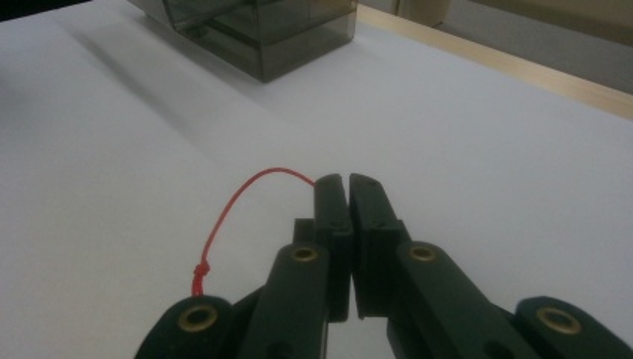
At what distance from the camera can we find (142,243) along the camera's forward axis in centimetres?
19.2

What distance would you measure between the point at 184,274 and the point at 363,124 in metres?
0.174

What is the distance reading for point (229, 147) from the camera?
0.248m

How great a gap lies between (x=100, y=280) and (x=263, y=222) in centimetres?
9.4

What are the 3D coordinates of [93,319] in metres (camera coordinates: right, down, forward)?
(-0.113, 0.070, 0.163)

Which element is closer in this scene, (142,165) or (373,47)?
(142,165)

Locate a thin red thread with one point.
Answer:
(232, 199)

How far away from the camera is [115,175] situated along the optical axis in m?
0.226

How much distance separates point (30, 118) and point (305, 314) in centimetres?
32.2

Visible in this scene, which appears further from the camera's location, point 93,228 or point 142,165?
point 142,165

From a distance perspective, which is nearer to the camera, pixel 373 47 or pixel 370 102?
pixel 370 102

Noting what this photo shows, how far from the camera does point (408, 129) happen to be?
0.265 metres

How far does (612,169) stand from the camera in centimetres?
24.0

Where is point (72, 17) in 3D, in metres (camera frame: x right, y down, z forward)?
(-0.302, -0.203, 0.400)

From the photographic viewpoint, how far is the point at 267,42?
0.279m

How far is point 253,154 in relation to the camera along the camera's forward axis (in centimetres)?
24.3

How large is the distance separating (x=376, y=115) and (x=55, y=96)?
28.5cm

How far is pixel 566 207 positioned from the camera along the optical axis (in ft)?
0.708
